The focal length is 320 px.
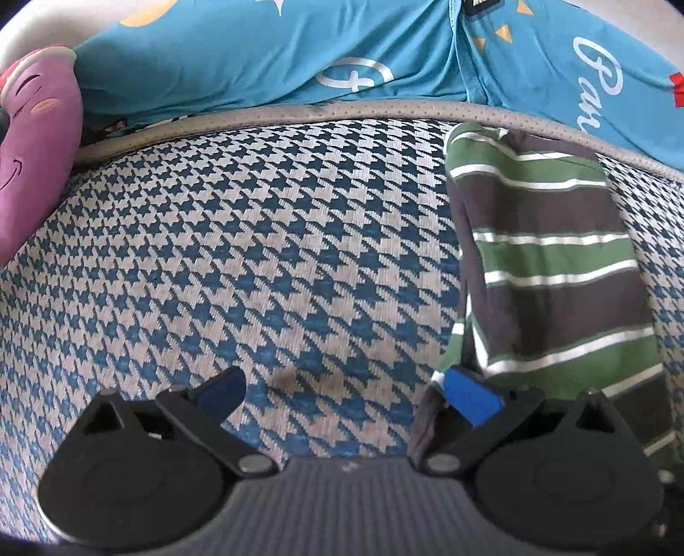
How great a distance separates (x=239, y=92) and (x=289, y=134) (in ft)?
0.326

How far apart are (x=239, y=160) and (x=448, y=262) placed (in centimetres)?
19.2

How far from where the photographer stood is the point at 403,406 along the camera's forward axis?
0.149 metres

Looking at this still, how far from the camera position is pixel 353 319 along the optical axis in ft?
0.564

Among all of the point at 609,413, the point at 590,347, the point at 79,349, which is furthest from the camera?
the point at 79,349

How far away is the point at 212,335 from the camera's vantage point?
17.1cm

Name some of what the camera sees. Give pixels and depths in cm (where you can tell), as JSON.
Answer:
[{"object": "blue-and-white houndstooth mat", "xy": [257, 256], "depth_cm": 19.5}, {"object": "purple plush cushion", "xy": [34, 140]}, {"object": "teal printed sheet", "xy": [257, 56], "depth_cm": 25.6}]

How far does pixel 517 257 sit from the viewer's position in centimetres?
16.5

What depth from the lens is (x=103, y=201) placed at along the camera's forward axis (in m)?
0.238

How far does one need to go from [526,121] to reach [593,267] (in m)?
0.188

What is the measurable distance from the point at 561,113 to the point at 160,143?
0.453 meters

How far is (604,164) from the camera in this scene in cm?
24.0

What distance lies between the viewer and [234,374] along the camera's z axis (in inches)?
4.74

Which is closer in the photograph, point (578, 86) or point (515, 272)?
point (515, 272)

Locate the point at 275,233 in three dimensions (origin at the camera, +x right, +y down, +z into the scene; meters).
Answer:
(-0.048, -0.040, 0.204)

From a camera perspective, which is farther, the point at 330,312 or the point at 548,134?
the point at 548,134

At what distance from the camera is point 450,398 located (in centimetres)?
12.8

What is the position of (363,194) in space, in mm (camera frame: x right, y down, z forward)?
(10, -69, 215)
